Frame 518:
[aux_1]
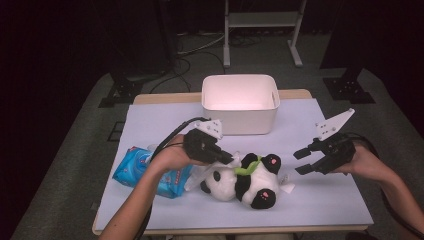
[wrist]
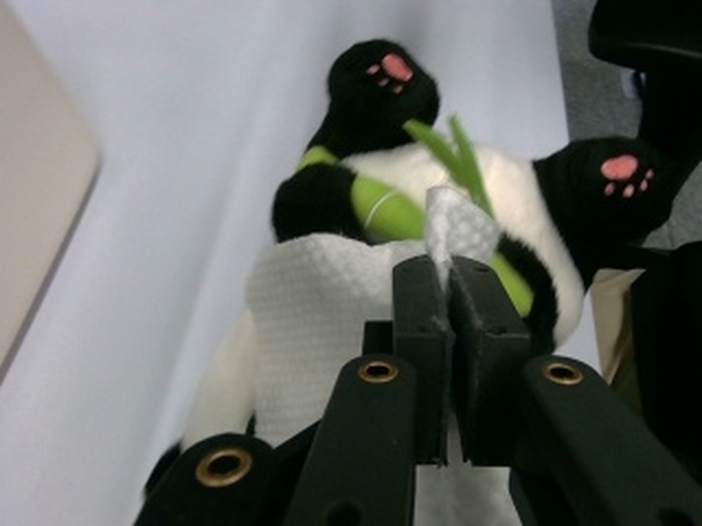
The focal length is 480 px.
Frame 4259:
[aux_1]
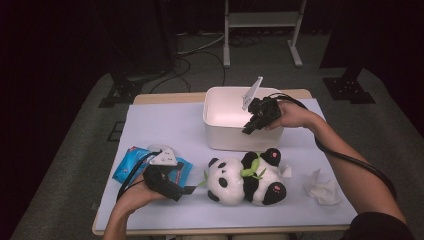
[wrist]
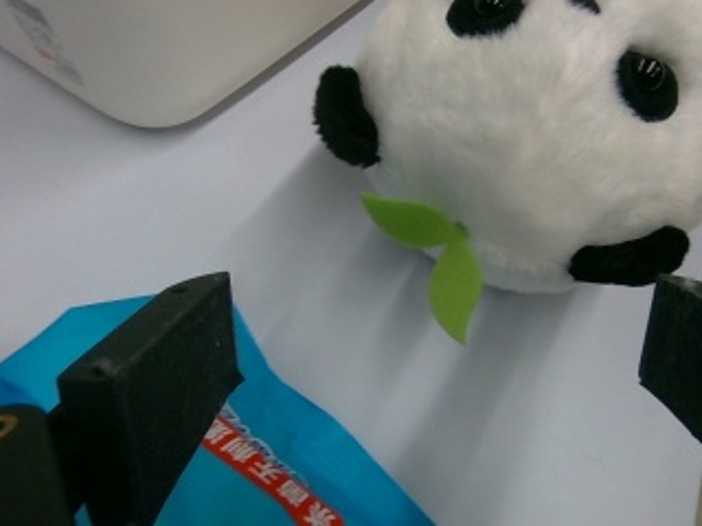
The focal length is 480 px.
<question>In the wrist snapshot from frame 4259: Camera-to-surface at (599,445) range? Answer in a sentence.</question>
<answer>In camera coordinates, the surface at (599,445) has a depth of 17.0 cm.</answer>
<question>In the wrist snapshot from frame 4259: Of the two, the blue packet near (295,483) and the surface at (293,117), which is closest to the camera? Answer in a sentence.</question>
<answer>The nearer to the camera, of the blue packet near (295,483) and the surface at (293,117), is the blue packet near (295,483).</answer>
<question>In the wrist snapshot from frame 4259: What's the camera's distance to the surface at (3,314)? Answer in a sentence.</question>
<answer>The distance from the camera to the surface at (3,314) is 19.2 cm.</answer>
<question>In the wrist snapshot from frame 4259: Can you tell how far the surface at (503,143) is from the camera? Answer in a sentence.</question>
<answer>The camera is separated from the surface at (503,143) by 13.0 cm.</answer>
